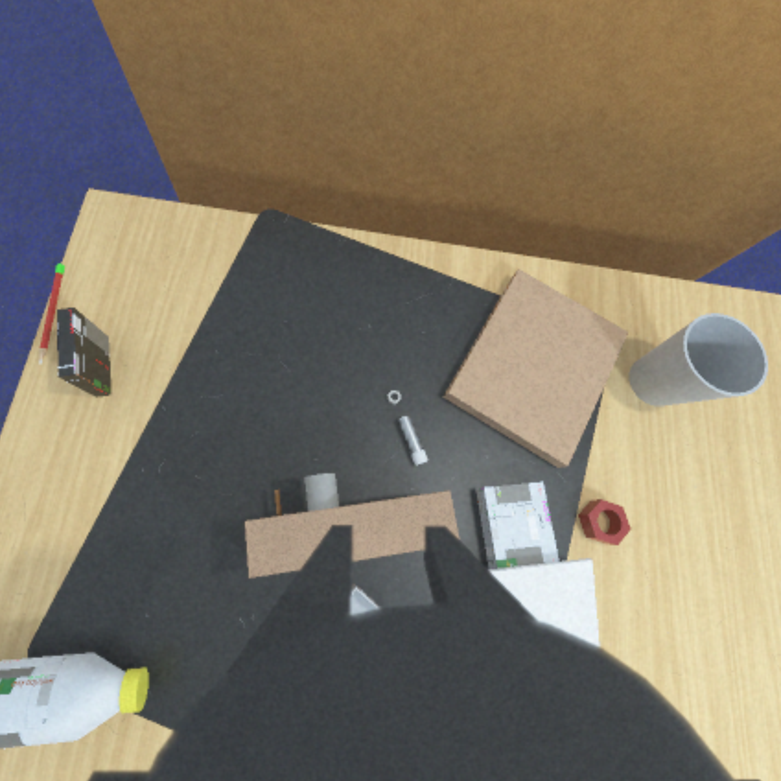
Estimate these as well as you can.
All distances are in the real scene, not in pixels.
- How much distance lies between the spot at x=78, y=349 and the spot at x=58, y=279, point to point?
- ~14 cm
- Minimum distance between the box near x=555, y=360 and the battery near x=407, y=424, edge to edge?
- ~4 cm
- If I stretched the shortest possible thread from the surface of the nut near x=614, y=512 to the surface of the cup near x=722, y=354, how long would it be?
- ~12 cm
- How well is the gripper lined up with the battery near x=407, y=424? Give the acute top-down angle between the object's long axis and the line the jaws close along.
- ~69°
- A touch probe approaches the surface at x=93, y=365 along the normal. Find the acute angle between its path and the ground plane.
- ~0°
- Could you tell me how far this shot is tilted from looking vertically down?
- ~16°
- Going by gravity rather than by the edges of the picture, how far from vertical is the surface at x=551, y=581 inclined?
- ~74°
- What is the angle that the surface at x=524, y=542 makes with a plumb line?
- ~90°
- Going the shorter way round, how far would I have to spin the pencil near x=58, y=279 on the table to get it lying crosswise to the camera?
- ~89°
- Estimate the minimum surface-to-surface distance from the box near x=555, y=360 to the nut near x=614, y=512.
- ~5 cm
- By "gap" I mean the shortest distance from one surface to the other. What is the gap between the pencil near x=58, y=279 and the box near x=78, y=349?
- ~4 cm
